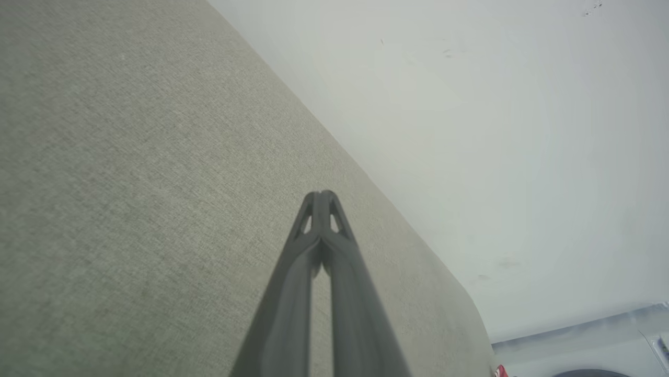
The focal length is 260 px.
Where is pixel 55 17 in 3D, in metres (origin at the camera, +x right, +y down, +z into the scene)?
(-0.203, -0.119, 0.171)

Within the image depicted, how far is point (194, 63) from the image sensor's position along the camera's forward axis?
0.847ft

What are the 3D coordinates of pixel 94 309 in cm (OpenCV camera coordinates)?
(-12.1, 6.5, 12.3)

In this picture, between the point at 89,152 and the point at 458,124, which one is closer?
the point at 89,152

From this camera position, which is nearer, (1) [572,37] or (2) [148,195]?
(2) [148,195]

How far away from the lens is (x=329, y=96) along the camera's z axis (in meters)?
0.623

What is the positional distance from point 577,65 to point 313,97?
1.868 feet

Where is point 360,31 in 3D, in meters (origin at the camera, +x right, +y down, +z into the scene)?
(0.056, -0.316, 0.537)

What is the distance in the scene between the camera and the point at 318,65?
1.930 feet

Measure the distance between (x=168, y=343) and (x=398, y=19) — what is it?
60.6 cm

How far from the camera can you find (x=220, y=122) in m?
0.242

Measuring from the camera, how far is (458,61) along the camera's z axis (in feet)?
1.771

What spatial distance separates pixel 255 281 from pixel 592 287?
1.204 metres

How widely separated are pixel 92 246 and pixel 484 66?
0.667m

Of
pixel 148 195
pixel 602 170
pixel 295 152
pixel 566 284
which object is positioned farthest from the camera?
pixel 566 284

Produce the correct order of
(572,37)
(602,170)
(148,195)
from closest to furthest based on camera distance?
(148,195) → (572,37) → (602,170)

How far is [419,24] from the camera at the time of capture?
1.685ft

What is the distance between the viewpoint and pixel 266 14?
54.7 centimetres

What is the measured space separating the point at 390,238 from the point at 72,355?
0.353m

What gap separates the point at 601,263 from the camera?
78.2 cm

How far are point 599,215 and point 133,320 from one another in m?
1.023

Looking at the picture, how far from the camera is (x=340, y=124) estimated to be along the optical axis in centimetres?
65.9

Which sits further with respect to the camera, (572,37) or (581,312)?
(581,312)
